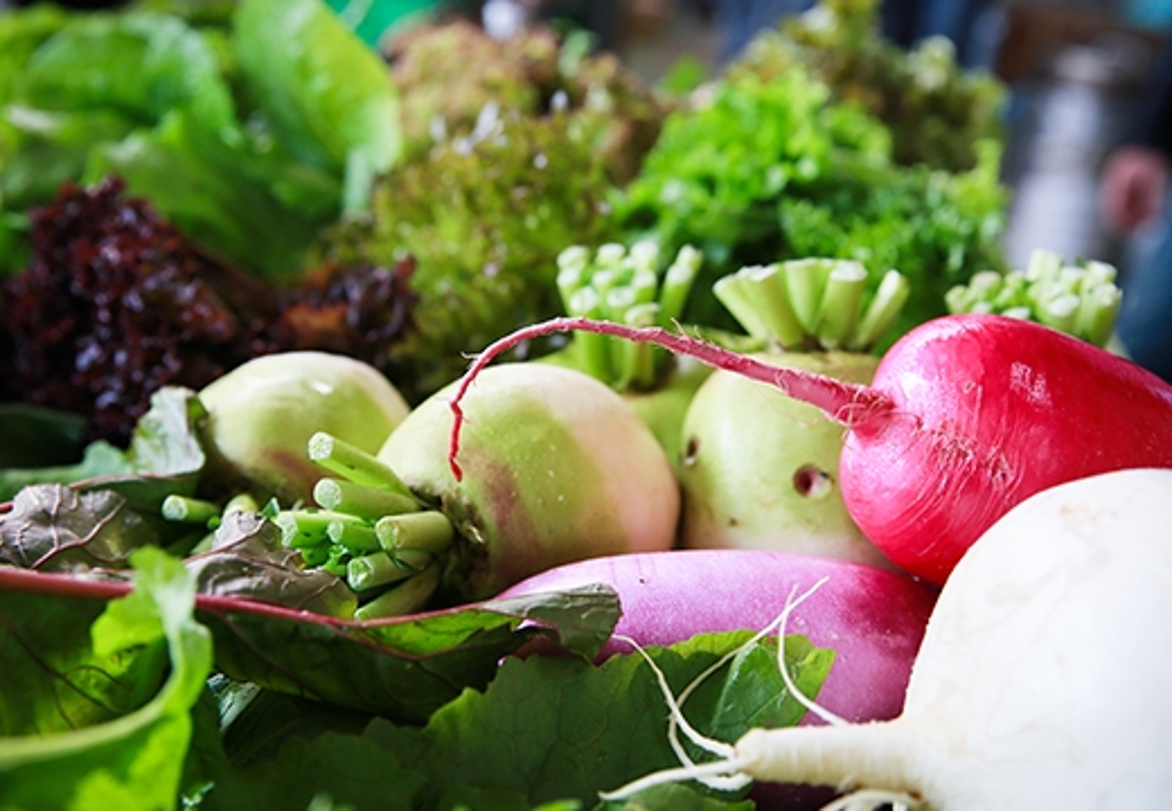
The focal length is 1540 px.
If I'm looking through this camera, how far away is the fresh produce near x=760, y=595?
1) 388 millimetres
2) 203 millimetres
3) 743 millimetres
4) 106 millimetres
1
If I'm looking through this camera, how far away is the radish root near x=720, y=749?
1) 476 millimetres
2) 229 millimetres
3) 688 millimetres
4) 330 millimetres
4
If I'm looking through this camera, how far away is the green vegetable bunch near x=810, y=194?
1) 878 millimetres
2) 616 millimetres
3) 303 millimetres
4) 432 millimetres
2
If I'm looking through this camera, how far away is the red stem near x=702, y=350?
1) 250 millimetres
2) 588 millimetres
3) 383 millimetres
3
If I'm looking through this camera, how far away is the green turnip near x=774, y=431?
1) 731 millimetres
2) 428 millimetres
2
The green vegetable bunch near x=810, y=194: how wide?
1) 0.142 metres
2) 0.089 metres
1
